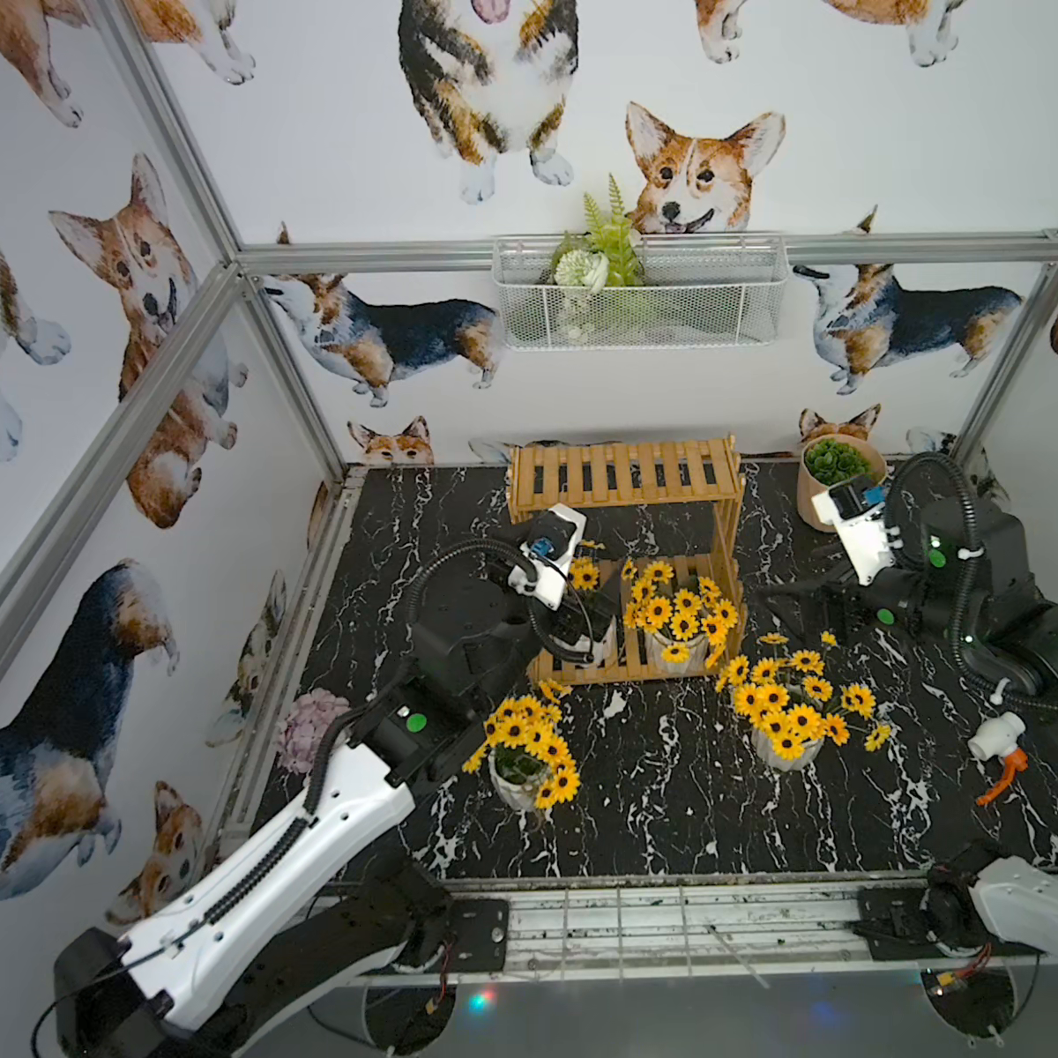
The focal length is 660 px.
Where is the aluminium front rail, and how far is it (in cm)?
(797, 927), 76.7 cm
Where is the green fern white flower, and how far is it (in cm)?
(607, 254), 83.5 cm
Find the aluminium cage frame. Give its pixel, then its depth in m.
(176, 356), 0.787 m
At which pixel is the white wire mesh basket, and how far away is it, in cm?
(718, 289), 86.0 cm
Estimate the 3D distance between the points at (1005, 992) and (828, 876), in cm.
20.6
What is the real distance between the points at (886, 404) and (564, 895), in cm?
95.0
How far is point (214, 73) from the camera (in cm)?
78.0
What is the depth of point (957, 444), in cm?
125.5
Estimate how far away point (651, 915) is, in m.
0.777
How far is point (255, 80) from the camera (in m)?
0.787
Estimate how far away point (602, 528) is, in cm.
115.1
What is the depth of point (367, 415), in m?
1.188
